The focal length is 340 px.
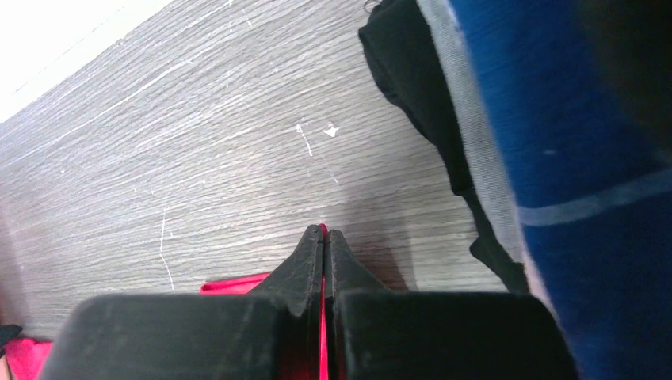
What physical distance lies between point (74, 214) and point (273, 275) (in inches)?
12.51

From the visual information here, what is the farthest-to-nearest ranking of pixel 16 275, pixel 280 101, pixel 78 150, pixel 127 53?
pixel 16 275 > pixel 78 150 > pixel 127 53 > pixel 280 101

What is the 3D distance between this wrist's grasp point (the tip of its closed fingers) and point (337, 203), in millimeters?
34

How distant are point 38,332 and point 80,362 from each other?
0.515 meters

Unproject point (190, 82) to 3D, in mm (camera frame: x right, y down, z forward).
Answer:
(-90, -71, 218)

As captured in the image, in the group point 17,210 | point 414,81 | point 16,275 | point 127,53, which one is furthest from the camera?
point 16,275

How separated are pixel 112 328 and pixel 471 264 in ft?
0.483

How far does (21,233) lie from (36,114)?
0.495ft

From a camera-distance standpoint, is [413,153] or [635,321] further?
[413,153]

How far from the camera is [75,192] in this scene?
30.9 cm

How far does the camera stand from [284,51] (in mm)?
182

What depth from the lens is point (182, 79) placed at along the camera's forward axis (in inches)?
8.71

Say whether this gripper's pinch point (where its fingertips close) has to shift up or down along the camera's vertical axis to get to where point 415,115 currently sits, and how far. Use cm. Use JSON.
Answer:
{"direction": "up", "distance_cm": 4.8}

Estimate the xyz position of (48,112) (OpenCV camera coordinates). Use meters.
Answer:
(-0.259, -0.075, 0.310)

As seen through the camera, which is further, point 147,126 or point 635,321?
point 147,126

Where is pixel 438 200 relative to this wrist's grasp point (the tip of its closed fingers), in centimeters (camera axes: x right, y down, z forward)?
(5.1, -1.5, 0.5)

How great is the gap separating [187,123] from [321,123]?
102 millimetres

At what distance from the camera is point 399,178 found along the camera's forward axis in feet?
0.531

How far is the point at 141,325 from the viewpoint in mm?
32

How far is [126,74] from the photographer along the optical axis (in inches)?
9.79

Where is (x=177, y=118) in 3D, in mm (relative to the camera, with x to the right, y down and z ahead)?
(-103, -51, 229)

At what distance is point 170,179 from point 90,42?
0.435 ft

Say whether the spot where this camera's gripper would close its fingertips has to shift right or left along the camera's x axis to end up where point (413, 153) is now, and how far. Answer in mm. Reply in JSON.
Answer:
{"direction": "right", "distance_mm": 40}

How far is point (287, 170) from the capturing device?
193 millimetres

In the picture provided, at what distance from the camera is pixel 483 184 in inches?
4.65

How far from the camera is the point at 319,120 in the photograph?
0.178 m
